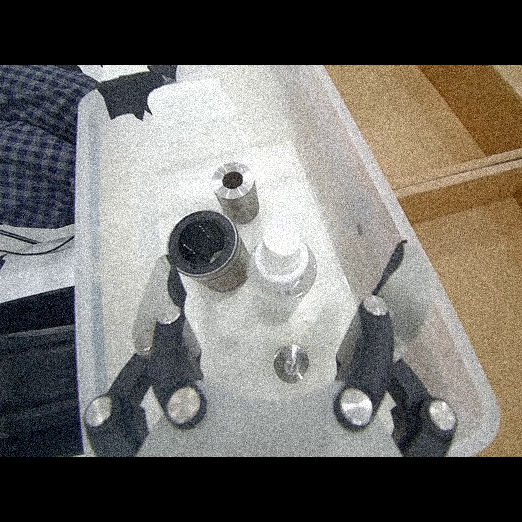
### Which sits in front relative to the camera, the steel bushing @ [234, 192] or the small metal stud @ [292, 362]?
the small metal stud

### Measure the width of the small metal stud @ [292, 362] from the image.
about 2.4 centimeters

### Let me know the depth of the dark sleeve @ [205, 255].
about 21.1 centimeters

